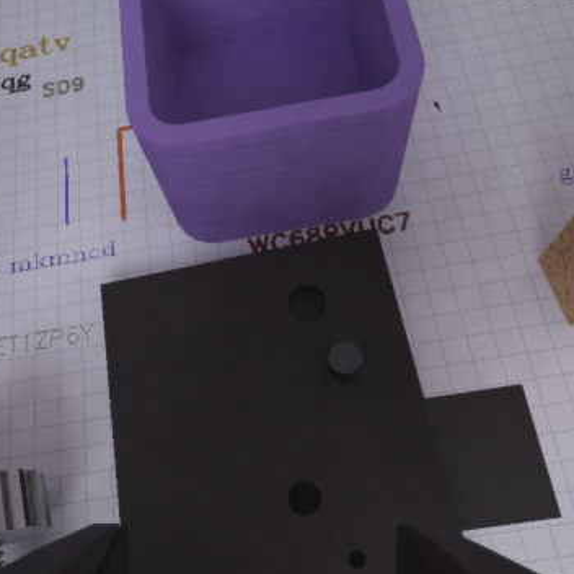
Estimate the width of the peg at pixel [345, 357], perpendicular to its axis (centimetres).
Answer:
1.1 cm.
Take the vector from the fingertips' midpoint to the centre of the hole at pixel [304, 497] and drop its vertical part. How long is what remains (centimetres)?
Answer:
1.8 cm.
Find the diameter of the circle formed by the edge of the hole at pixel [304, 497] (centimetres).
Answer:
1.1 cm.
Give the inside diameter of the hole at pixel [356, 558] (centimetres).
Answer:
0.6 cm.
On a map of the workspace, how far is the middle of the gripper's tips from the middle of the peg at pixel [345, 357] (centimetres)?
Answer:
6.4 cm.
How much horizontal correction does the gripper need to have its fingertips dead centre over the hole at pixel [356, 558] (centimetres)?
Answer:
2.7 cm.
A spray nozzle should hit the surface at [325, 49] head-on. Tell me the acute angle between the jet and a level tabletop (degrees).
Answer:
90°.
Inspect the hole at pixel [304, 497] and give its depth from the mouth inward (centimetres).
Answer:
0.7 cm.
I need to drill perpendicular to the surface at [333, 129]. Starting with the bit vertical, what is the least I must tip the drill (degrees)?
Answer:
90°.
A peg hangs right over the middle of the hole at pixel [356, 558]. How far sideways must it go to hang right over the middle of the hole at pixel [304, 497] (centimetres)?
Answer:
2.4 cm.
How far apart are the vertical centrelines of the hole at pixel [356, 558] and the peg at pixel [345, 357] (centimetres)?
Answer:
6.2 cm.
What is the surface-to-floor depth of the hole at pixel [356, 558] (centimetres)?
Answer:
0.3 cm.
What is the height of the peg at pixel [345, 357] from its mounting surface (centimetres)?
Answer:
1.1 cm.
